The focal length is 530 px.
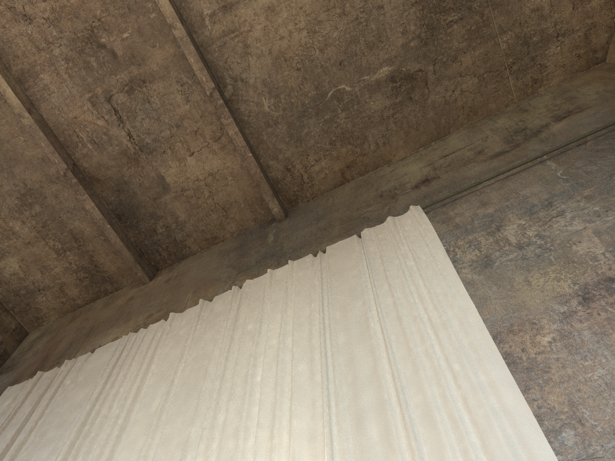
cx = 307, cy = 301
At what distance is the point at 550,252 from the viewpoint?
5.54m

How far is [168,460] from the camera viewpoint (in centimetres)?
537

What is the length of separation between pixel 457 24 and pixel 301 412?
7462 millimetres

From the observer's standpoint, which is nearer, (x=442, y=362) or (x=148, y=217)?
(x=442, y=362)

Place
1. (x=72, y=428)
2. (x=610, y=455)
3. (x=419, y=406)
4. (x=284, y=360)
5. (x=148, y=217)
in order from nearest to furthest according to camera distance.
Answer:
(x=610, y=455) → (x=419, y=406) → (x=284, y=360) → (x=72, y=428) → (x=148, y=217)

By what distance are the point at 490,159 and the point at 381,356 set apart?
15.1ft

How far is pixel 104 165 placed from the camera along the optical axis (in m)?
10.2

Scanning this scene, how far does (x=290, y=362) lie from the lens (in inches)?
231

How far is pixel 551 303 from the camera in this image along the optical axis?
4.90 meters

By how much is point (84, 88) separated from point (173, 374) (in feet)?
19.4

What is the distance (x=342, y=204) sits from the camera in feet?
31.2

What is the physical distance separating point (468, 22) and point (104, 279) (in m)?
8.67

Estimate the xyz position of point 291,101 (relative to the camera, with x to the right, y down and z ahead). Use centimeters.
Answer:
(-29, -364, 959)

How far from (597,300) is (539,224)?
1669 millimetres

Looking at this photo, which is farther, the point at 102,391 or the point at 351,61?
the point at 351,61

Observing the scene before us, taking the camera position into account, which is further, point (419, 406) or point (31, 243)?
point (31, 243)

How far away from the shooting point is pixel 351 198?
9561 mm

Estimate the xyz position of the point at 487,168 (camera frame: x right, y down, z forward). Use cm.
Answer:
(271, -201, 793)

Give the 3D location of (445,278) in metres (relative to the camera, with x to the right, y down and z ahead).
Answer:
(1.51, -0.25, 5.76)

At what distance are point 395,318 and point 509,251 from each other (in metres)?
1.55

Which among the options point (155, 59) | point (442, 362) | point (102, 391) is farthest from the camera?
point (155, 59)

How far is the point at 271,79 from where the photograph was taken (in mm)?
9405

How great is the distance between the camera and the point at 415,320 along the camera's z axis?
17.5 feet
